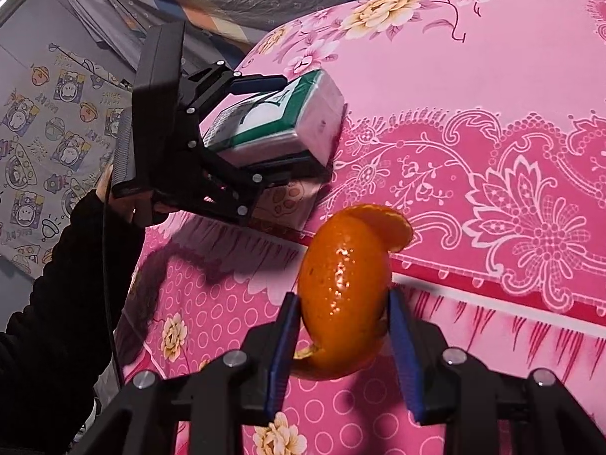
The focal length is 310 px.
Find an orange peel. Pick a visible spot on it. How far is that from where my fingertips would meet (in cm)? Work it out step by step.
Where the fingertips would meet: pixel (345, 308), depth ≈ 12.9 cm
Orange peel: pixel (342, 283), depth ≈ 11.1 cm
Forward = object depth − fingertip depth = 11.1 − 12.9 = -1.8 cm
Right of the fingertips ≈ -0.1 cm
Down from the fingertips ≈ -1.5 cm
Distance = √(forward² + right² + down²) = √((-1.8)² + (-0.1)² + (-1.5)²) = 2.3 cm
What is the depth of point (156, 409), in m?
0.056
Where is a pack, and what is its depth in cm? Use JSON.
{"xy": [288, 118], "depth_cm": 23.3}
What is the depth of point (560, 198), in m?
0.141
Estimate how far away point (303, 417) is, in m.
0.165
